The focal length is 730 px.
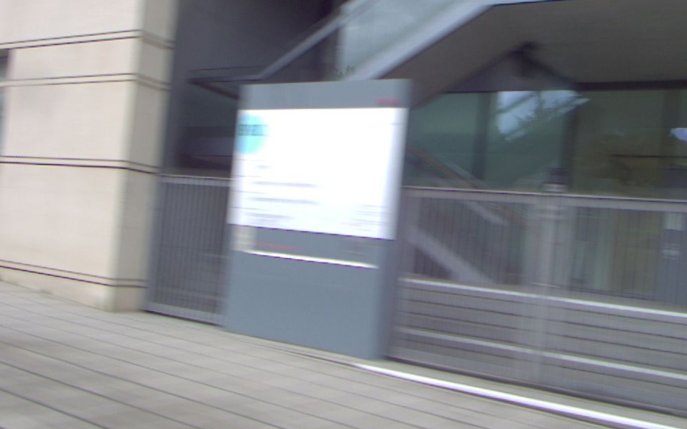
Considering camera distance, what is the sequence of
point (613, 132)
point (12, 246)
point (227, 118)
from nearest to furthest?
point (12, 246)
point (613, 132)
point (227, 118)

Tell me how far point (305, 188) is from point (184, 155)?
499 centimetres

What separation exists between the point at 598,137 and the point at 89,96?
9469 millimetres

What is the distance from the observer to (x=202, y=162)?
14390 millimetres

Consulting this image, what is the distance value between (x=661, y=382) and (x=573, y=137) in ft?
20.9

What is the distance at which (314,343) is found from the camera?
8.74 meters

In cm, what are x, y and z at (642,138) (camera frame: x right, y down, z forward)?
(586, -142, 1404)

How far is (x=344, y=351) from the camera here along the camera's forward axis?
8517 millimetres

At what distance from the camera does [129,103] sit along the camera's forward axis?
10496 millimetres

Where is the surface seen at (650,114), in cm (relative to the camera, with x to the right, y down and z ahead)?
(582, -182, 1358)

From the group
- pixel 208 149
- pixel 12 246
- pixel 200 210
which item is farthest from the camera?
pixel 208 149

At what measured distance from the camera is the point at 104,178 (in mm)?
10605

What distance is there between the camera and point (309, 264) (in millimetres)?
8873

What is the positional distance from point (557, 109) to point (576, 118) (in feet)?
1.34

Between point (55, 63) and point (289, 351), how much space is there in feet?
20.1

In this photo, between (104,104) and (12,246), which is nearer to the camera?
(104,104)

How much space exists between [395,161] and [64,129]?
18.5 feet

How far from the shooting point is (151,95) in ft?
35.3

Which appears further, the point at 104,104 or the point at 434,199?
the point at 104,104

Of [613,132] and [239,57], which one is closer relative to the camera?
[613,132]

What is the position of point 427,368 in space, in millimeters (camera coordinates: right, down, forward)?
(950, 1676, 8108)

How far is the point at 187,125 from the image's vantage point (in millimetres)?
13927

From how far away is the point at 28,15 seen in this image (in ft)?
39.4
